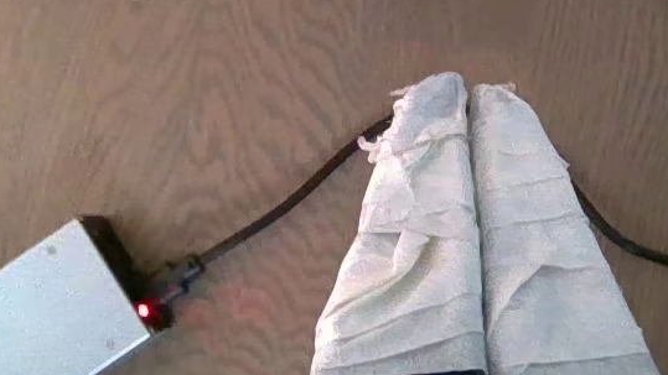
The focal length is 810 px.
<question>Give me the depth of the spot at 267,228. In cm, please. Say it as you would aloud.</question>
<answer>Sixty-three centimetres.</answer>
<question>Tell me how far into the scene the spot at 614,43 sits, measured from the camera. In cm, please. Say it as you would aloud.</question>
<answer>Sixty-one centimetres.</answer>
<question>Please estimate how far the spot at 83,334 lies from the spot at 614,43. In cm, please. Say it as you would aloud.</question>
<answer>Forty-five centimetres.</answer>
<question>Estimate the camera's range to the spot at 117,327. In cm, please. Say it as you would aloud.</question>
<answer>Fifty-eight centimetres.</answer>
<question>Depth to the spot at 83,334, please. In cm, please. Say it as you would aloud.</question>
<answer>Fifty-eight centimetres.</answer>
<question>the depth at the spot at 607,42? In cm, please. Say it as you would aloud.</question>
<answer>Sixty-one centimetres.</answer>
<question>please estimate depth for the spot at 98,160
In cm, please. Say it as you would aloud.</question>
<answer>Sixty-four centimetres.</answer>
